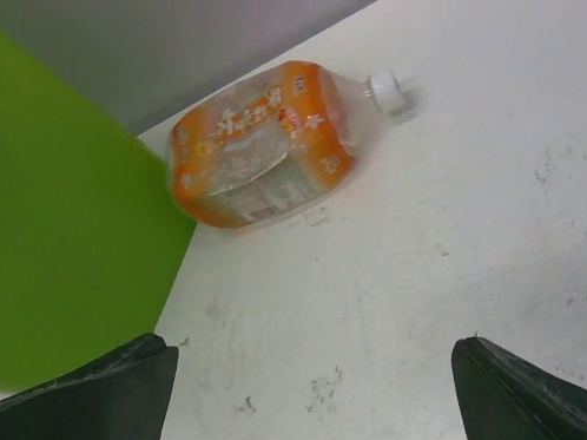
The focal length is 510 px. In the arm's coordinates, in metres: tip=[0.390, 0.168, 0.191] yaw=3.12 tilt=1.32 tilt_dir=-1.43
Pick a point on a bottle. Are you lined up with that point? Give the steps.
Bottle: at (265, 144)
Going straight down, the gripper lands at: (487, 422)
Error right in the picture ≈ -0.127 m
Error up in the picture ≈ 0.208 m
Picture right, in the arm's axes = (cos(yaw), sin(yaw)) = (cos(3.12), sin(3.12)) = (-1.000, 0.022)
Picture up, in the arm's axes = (-sin(yaw), cos(yaw)) = (-0.022, -1.000)
Move = error right × picture right + error up × picture up = -0.127 × (-1.000, 0.022) + 0.208 × (-0.022, -1.000) = (0.122, -0.211) m
Target = tip + move = (0.390, 0.168) + (0.122, -0.211) = (0.512, -0.043) m
Distance to move = √(0.122² + (-0.211)²) = 0.244 m
Lined up (within 0.02 m)? 0.244 ≥ 0.02, so no
